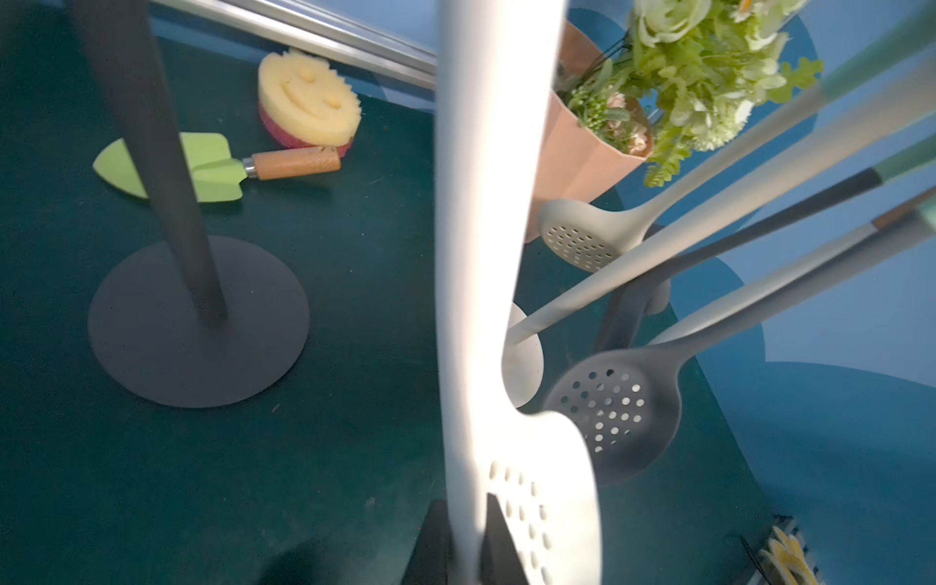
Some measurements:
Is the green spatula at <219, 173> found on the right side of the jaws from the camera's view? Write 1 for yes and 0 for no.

0

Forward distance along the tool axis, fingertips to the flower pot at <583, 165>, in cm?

29.2 centimetres along the approach axis.

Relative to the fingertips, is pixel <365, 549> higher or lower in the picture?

In the picture, pixel <365, 549> appears lower than the fingertips.

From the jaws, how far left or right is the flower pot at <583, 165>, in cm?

For the flower pot at <583, 165>: 12.1 centimetres right.

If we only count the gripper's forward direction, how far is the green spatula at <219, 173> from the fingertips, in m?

Roughly 0.253 metres ahead of the tips.

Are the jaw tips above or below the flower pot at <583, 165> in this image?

In the image, the jaw tips are below the flower pot at <583, 165>.

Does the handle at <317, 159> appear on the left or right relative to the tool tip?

Going by the photo, left.

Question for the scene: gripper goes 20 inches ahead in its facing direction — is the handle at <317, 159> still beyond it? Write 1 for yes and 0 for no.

0

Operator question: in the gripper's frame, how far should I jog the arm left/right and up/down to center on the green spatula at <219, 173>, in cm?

Go 21.7 centimetres left and 6.3 centimetres up.

